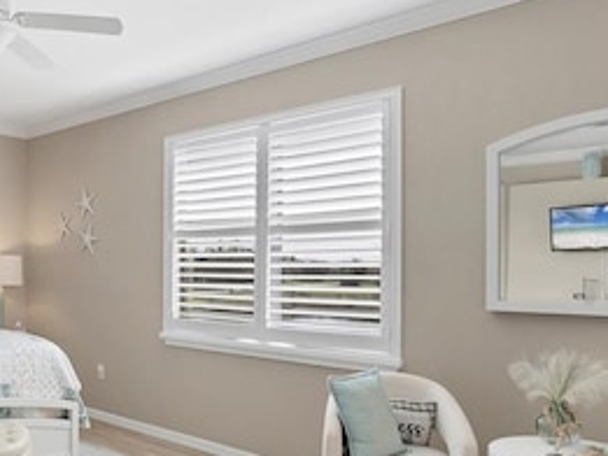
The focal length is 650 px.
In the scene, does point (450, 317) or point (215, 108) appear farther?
point (215, 108)

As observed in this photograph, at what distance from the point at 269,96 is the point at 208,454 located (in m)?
2.48

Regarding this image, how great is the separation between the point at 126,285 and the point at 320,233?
180cm

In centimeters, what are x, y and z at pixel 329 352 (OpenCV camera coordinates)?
(12, 75, 404)

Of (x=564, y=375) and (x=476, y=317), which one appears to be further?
(x=476, y=317)

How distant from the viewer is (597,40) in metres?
3.41

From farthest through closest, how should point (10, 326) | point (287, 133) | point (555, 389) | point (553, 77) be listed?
point (10, 326) → point (287, 133) → point (553, 77) → point (555, 389)

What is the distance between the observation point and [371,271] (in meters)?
4.01

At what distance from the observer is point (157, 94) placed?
494cm

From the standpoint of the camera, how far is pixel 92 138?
17.8 ft

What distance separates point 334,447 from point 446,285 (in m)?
1.15

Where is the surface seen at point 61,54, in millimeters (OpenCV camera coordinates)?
(-1542, -1116, 3984)

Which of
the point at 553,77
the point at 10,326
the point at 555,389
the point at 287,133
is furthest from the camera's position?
the point at 10,326

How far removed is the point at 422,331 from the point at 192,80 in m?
2.36

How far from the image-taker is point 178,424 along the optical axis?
15.4ft

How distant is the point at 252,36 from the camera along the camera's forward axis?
13.0 feet

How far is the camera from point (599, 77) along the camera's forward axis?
3403 millimetres

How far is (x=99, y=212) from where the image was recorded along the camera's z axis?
5321 mm

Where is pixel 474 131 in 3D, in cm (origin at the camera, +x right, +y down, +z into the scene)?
(80, -48, 369)

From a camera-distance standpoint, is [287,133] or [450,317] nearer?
[450,317]

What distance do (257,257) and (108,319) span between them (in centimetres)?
159

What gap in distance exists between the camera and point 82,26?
8.97 ft

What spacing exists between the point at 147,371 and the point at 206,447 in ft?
2.57
